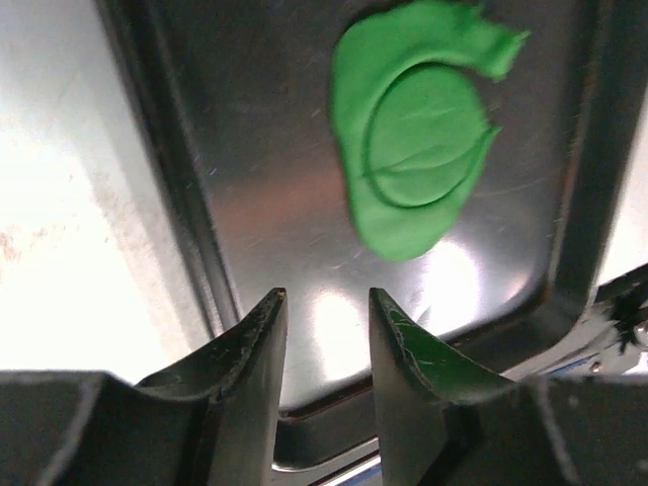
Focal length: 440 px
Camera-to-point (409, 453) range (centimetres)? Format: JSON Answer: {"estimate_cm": 6.9}
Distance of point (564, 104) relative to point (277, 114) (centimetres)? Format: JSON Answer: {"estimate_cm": 16.2}
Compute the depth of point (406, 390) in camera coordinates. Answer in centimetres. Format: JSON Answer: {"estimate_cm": 7.0}
